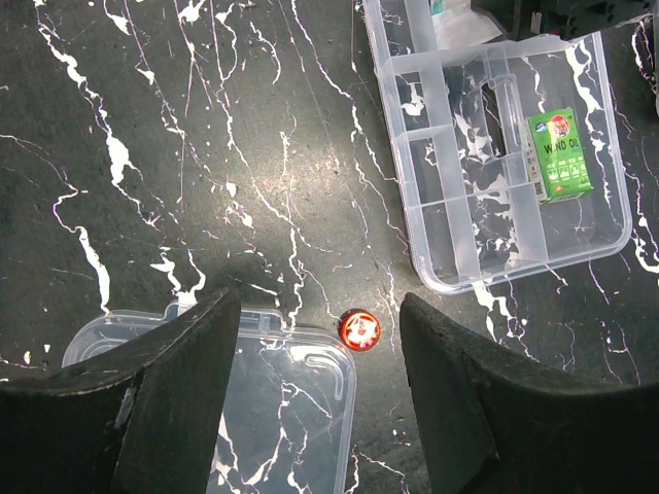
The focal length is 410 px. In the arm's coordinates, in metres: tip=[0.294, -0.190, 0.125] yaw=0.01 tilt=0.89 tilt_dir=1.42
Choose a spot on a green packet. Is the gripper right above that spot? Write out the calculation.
Green packet: at (554, 153)
Where the gripper would land: (287, 280)
Error right in the picture ≈ 0.171 m
Error up in the picture ≈ 0.083 m
Picture right, in the arm's axes = (cos(yaw), sin(yaw)) = (cos(0.01), sin(0.01)) = (1.000, 0.010)
Picture up, in the arm's axes = (-sin(yaw), cos(yaw)) = (-0.010, 1.000)
Move = error right × picture right + error up × picture up = 0.171 × (1.000, 0.010) + 0.083 × (-0.010, 1.000) = (0.170, 0.085) m
Target = tip + move = (0.294, -0.190) + (0.170, 0.085) = (0.464, -0.105) m
Length of the move = √(0.170² + 0.085²) = 0.190 m
Lined up (within 0.02 m)? 0.190 ≥ 0.02, so no
